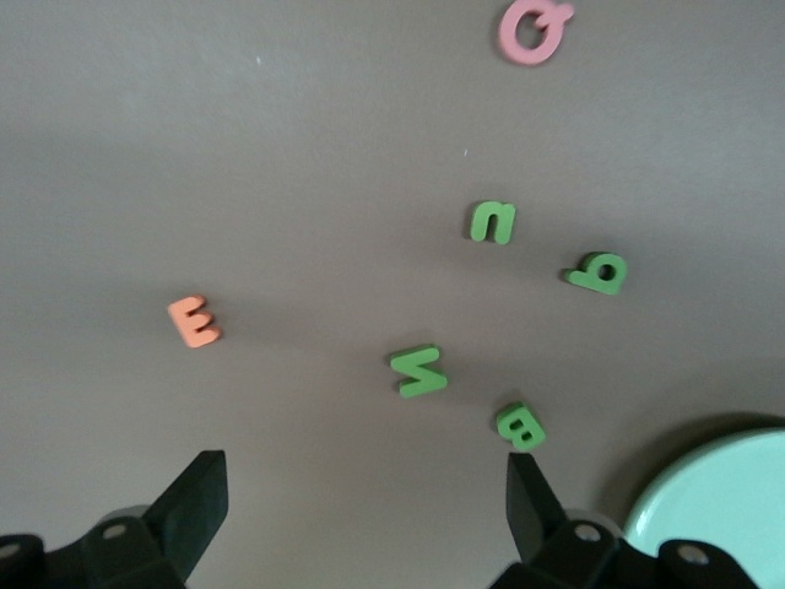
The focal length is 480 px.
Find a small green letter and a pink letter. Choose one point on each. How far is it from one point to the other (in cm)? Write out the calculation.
Small green letter: at (488, 209), depth ≈ 27.7 cm
Pink letter: at (191, 322), depth ≈ 30.0 cm
Gap in the image plane ≈ 19.5 cm
Depth gap = 30.0 − 27.7 = 2.3 cm
Distance = √(gap in the image plane² + depth gap²) = √(19.5² + 2.3²) = 19.6 cm
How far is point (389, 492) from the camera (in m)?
0.346
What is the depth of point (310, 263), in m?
0.296
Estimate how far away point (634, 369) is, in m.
0.316
